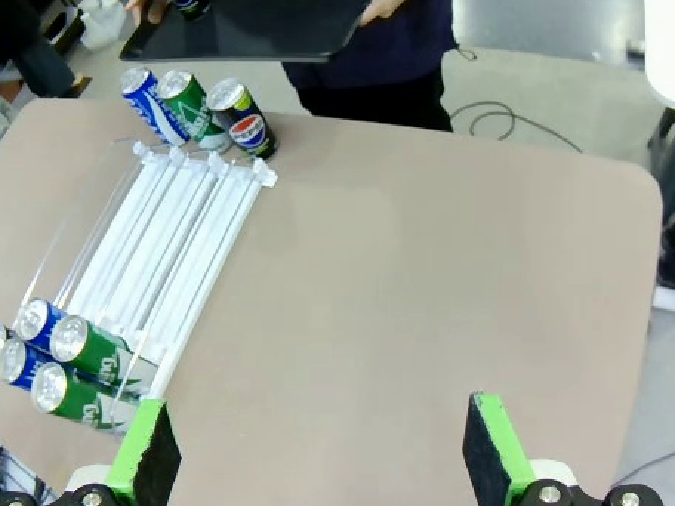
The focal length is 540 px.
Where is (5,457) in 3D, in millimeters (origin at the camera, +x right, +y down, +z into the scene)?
(-600, 377, 796)

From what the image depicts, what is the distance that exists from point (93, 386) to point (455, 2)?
2087mm

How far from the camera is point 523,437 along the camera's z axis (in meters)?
0.469

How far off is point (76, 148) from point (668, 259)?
1.484 m

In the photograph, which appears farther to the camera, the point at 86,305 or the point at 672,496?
the point at 672,496

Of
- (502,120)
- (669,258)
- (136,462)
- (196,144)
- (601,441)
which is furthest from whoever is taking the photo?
(502,120)

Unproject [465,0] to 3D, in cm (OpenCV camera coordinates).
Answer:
(54.1, -105.6, 204.5)

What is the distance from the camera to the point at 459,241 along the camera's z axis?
0.575m

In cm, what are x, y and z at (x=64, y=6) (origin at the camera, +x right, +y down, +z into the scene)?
(-173.4, -155.1, 285.2)

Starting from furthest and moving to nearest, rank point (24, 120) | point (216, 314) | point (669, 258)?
1. point (669, 258)
2. point (24, 120)
3. point (216, 314)

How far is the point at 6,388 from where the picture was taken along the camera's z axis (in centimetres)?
67.5

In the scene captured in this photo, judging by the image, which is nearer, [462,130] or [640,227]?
[640,227]

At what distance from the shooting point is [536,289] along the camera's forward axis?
0.527m

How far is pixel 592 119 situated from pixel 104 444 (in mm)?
1690

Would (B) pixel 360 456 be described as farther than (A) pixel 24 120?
No

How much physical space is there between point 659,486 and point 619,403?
3.272 ft

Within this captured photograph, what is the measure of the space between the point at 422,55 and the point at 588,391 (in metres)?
0.613

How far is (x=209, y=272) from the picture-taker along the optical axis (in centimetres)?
64.7

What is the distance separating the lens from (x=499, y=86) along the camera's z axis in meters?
1.796

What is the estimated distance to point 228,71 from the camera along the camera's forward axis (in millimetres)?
2219

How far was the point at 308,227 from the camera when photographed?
63.9 centimetres

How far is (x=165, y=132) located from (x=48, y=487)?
1.967ft

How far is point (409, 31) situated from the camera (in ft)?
2.583
